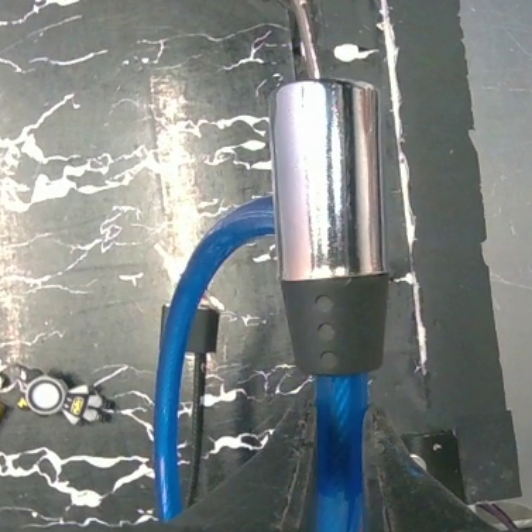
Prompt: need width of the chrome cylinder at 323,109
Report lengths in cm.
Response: 2.1

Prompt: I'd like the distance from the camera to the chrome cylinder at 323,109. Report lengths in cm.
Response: 11.8

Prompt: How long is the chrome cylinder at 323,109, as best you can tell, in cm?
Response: 3.8

